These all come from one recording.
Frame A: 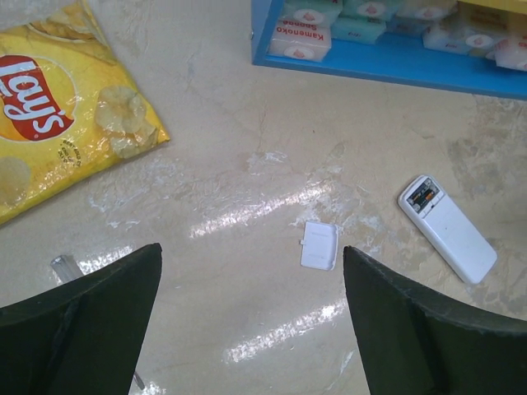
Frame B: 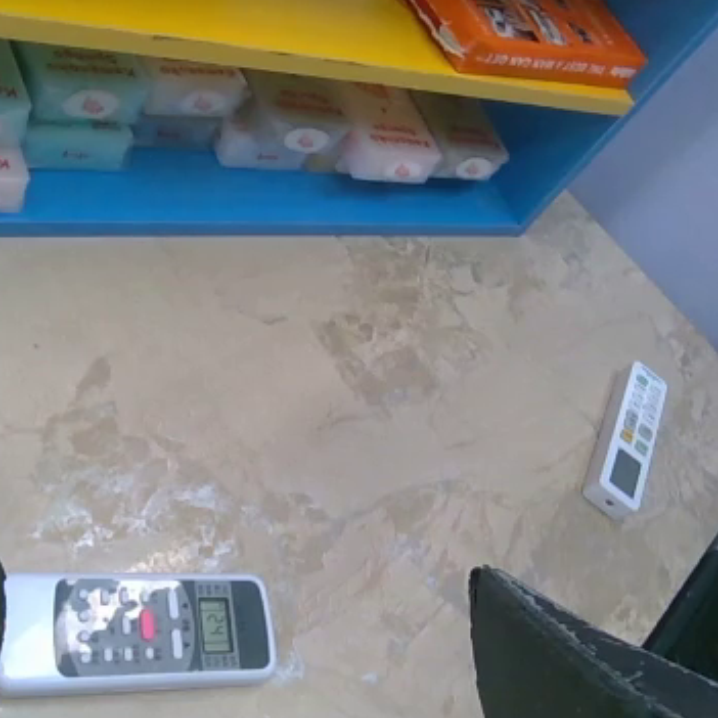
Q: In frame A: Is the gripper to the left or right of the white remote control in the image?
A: Left.
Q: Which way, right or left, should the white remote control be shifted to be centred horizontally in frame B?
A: Right.
